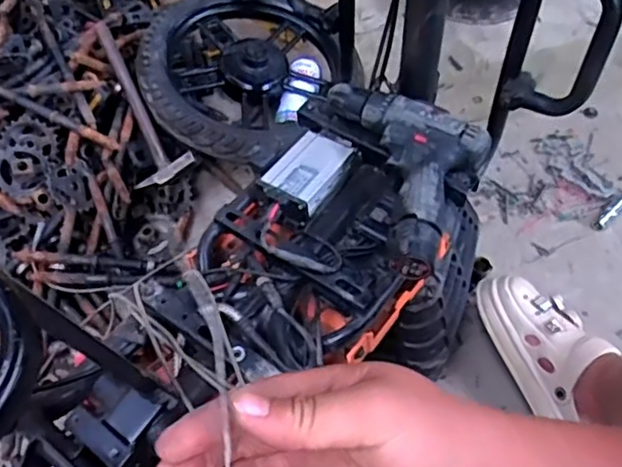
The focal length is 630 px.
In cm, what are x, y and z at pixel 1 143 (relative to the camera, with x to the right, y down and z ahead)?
(-51.3, -15.0, 103.0)

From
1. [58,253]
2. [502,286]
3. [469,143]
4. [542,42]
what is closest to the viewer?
[469,143]

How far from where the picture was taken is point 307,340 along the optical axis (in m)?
0.618

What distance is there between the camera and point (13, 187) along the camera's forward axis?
3.278ft

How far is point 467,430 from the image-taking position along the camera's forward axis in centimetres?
26.2

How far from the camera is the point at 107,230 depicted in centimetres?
101.1

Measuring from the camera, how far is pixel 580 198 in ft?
3.654

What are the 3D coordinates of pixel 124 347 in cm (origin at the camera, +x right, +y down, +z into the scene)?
(-19.6, 11.9, 65.5)

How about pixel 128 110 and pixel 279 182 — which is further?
pixel 128 110

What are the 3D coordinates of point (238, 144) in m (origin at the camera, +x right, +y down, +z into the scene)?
(-0.120, -0.147, 1.038)

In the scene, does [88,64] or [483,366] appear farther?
[88,64]

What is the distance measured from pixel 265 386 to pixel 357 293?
35.3 centimetres

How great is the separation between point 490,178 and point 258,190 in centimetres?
54.6

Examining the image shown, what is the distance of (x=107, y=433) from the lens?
0.556 metres

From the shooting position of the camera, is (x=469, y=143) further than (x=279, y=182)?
No

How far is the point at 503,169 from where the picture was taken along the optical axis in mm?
1152

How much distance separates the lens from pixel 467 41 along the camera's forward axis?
53.34 inches

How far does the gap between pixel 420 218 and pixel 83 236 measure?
0.650 m

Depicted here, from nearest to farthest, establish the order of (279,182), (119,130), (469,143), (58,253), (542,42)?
(469,143) → (279,182) → (58,253) → (119,130) → (542,42)

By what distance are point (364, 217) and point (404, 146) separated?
89 millimetres

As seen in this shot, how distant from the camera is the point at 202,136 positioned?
104.2 cm

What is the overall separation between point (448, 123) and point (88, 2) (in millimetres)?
1010

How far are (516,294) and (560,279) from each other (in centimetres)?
19.6
